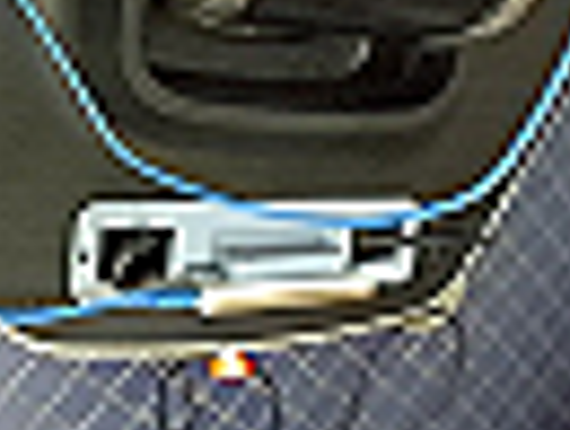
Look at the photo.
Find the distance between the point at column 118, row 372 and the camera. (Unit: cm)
82.6 cm
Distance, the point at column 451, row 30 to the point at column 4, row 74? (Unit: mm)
216 mm
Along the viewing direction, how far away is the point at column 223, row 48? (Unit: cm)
43.7 cm
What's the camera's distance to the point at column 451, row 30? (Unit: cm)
39.3 cm
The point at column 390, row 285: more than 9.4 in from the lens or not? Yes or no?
yes
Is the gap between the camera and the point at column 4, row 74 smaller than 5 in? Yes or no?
no
